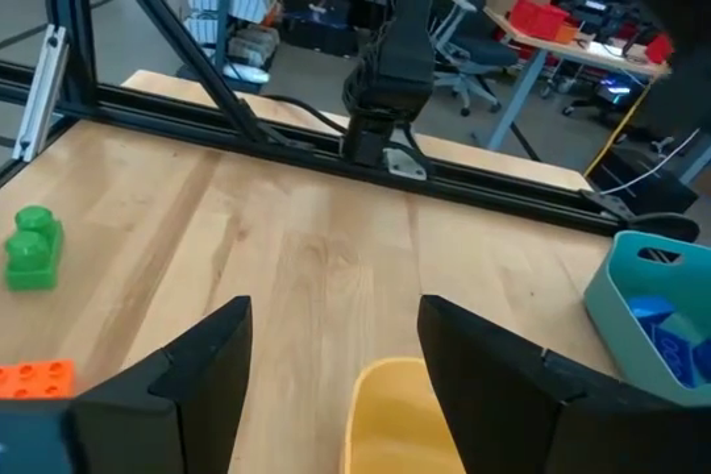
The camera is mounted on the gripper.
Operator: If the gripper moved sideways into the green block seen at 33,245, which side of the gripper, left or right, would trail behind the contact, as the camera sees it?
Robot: right
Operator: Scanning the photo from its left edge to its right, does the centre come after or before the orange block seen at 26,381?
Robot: after
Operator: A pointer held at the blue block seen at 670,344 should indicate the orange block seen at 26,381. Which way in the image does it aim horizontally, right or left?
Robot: left
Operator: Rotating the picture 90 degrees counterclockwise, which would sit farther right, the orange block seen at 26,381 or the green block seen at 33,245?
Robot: the orange block
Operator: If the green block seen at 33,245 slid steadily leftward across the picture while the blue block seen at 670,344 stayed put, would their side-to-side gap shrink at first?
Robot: no
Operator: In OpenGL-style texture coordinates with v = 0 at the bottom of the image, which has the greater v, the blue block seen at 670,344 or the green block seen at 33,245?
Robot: the green block
